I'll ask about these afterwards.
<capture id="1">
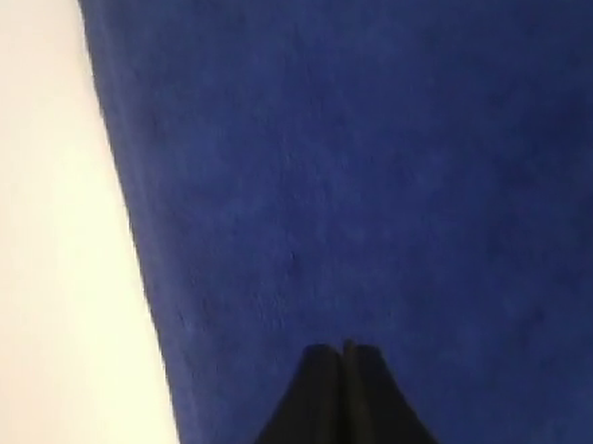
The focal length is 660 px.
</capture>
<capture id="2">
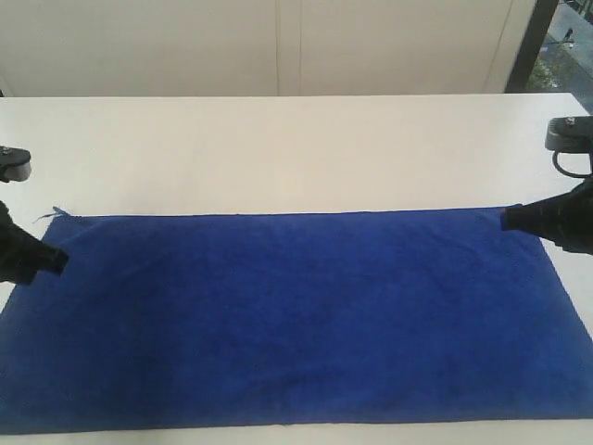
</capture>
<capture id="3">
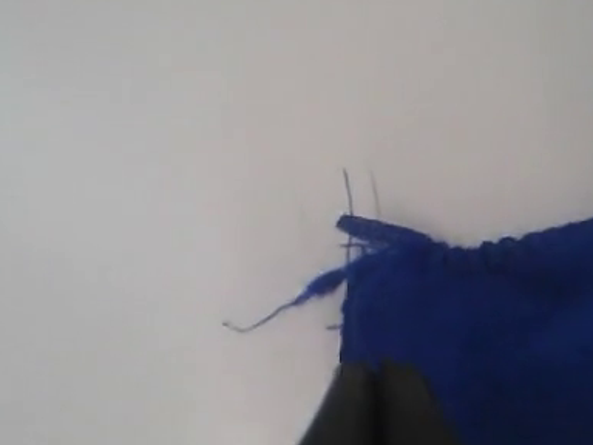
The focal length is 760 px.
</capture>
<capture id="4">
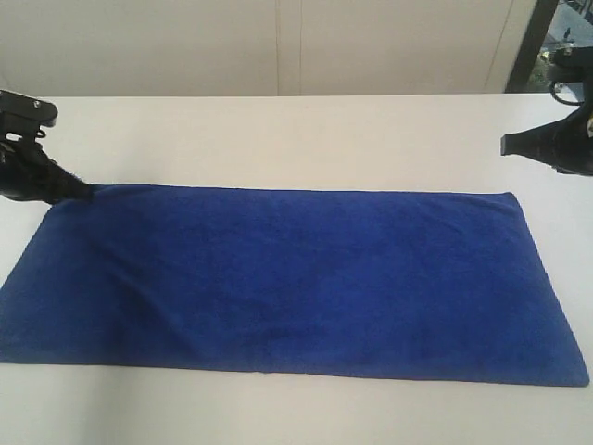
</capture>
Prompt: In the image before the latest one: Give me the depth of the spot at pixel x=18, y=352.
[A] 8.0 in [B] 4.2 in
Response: A

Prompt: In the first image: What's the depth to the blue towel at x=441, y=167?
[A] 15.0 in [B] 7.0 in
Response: B

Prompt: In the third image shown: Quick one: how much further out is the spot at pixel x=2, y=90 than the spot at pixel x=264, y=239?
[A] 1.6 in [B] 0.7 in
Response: A

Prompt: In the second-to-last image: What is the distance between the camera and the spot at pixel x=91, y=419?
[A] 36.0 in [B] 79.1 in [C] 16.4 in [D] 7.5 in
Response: D

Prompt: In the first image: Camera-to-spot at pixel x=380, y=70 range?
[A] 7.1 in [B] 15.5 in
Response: A

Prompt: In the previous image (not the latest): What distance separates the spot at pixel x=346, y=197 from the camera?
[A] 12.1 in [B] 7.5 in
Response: B

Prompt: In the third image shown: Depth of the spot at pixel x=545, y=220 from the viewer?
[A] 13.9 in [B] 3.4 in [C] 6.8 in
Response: C

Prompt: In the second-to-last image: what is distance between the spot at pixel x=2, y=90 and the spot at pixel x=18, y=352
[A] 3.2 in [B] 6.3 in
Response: A

